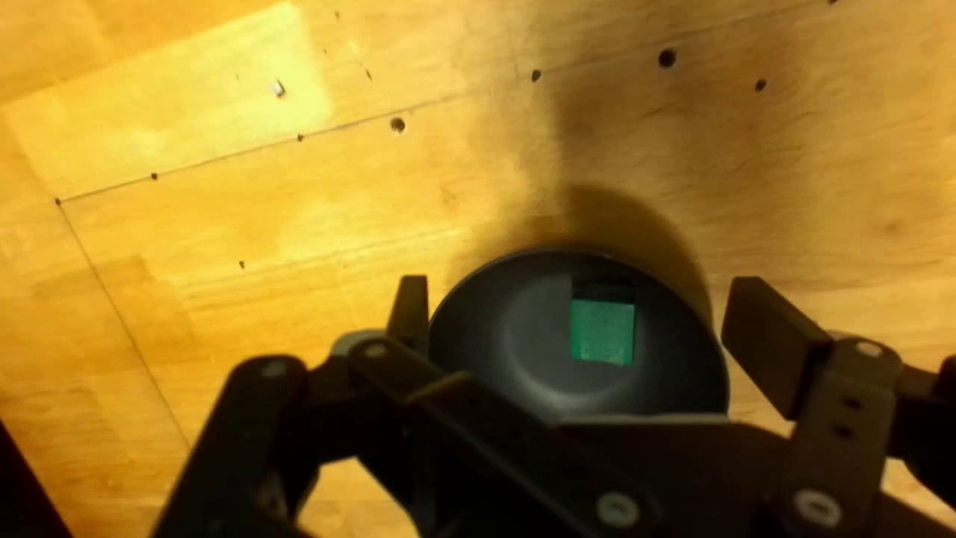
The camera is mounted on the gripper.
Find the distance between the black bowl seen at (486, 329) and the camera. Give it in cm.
37.2 centimeters

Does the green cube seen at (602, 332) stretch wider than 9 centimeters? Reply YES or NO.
NO

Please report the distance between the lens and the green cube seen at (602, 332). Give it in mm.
344 millimeters

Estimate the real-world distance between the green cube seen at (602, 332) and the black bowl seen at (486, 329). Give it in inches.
3.1 inches

